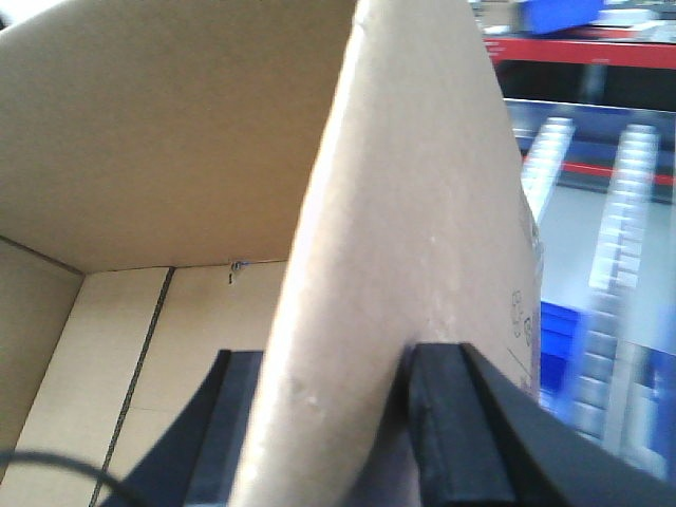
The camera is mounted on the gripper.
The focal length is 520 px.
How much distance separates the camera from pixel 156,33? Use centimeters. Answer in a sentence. In camera coordinates, pixel 156,33 has a depth of 19 cm.
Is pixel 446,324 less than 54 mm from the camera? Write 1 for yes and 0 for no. 0
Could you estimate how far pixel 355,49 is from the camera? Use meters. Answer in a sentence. Along the camera's viewing axis, pixel 355,49 is 0.11 m out.
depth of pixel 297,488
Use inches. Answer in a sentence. Along the camera's viewing axis, pixel 297,488 is 3 in out.
